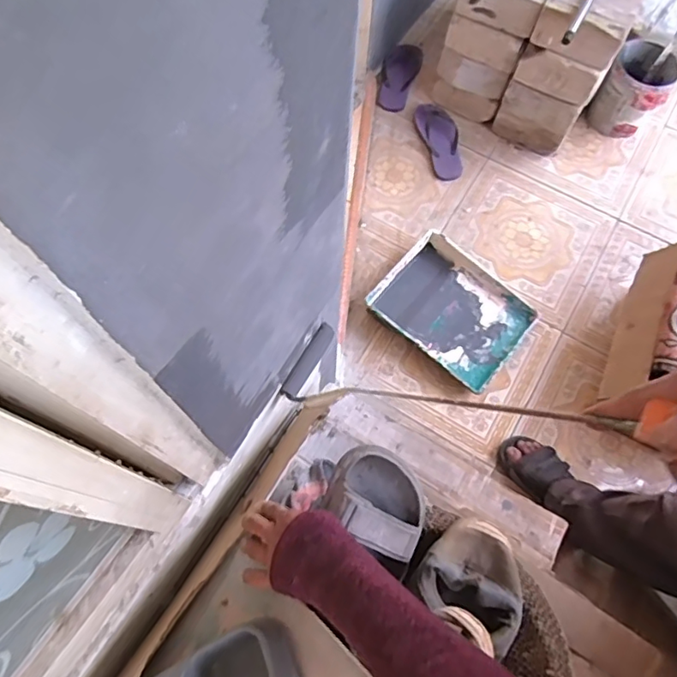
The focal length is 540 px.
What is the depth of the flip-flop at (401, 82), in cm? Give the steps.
Edge pixels: (410, 44), (383, 109)
True span: about 21.4 cm
Span in pixels = sqrt((410 - 383)^2 + (109 - 44)^2) = 70 px
Depth = focal length * true span / span in pixels = 540 * 21.4 / 70 = 165.1 cm
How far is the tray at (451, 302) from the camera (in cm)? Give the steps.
Edge pixels: (395, 265), (510, 356)
True span: about 36.5 cm
Span in pixels = sqrt((510 - 395)^2 + (356 - 265)^2) = 147 px
Depth = focal length * true span / span in pixels = 540 * 36.5 / 147 = 134.1 cm
